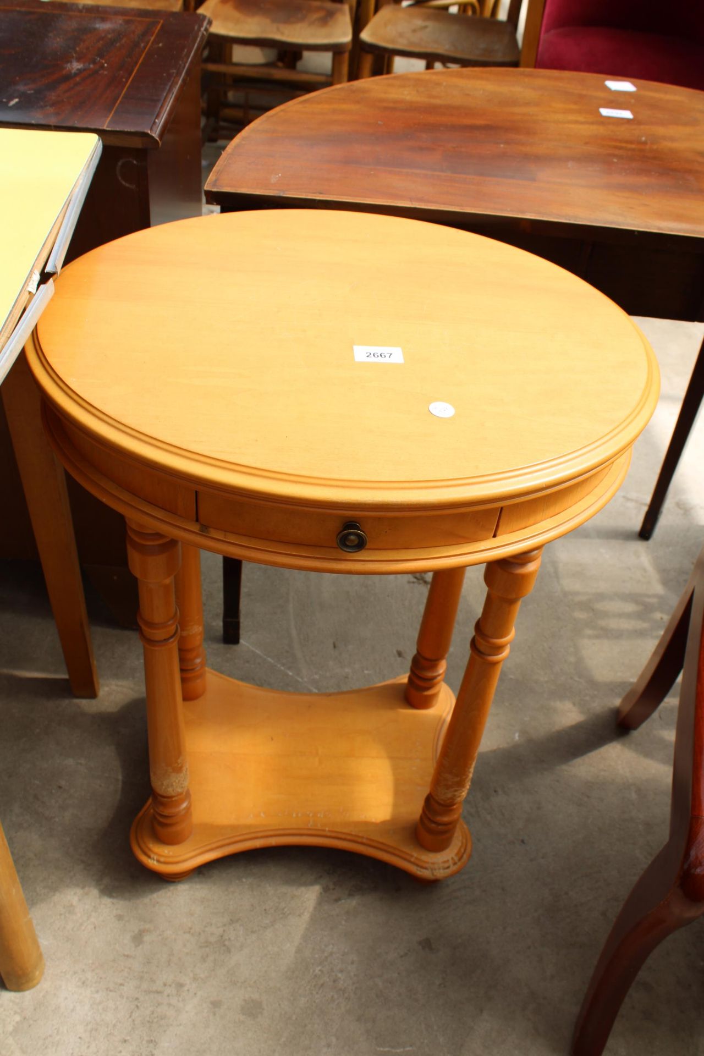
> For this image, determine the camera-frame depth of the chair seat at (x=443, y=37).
346.8 cm.
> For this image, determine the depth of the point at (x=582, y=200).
179.6 cm.
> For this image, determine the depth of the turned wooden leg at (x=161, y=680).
149.1 cm.
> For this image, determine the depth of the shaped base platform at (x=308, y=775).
179.0 cm.
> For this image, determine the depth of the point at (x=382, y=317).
142.1 cm.
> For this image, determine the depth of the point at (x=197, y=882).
172.1 cm.
